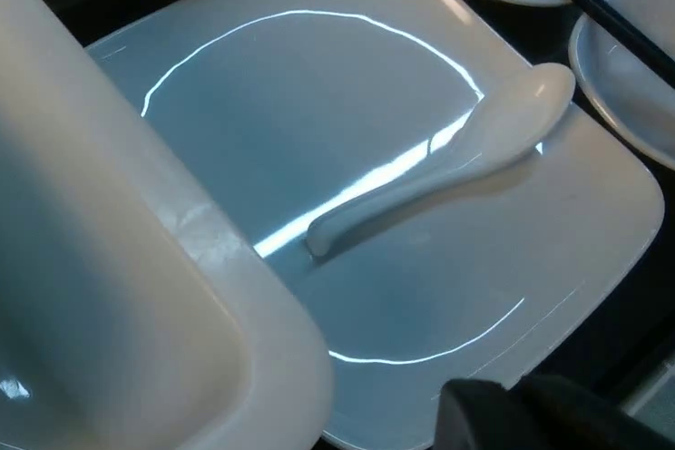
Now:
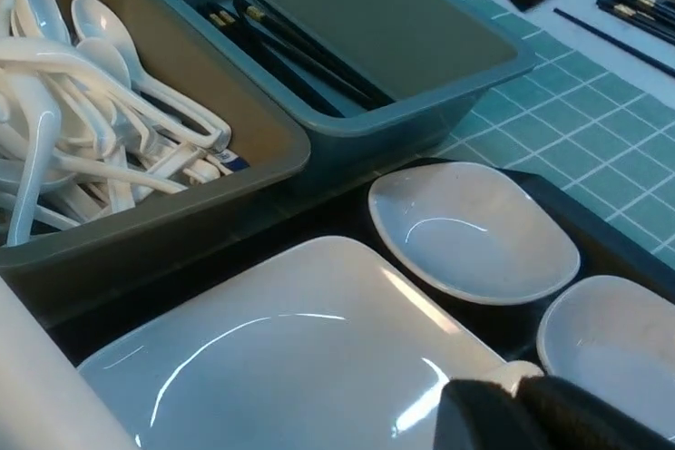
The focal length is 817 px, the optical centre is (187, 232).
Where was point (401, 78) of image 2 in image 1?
out of view
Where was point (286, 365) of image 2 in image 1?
[297, 66]
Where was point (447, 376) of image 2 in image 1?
[475, 83]
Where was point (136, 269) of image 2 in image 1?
out of view
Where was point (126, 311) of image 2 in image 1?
[123, 4]
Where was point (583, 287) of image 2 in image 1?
out of view
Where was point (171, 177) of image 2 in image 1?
out of view
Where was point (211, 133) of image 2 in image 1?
out of view
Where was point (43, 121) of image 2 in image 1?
out of view
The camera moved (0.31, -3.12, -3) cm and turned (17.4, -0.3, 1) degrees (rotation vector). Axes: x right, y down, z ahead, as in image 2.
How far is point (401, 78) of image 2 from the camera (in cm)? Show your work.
Same point in image 1: out of view, so can't triangulate
Depth ≈ 68.5 cm
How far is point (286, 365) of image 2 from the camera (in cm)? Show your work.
Same point in image 1: (297, 66)
Lens distortion: small
Without the rotation = (297, 66) rotated by (-17.4, 0.3, -1) degrees = (299, 315)
Parallax in y = 315 - 365 = -50 px
Pixels from centre = 315 - 232 = 83 px
Depth = (focal length * move down - pixels from centre * move ahead) / parallax = (817 * (-3.12) - 83 * (-3)) / (-50) = (-2549.04 - (-249)) / (-50) = -2300.04 / (-50) = 46.0 cm
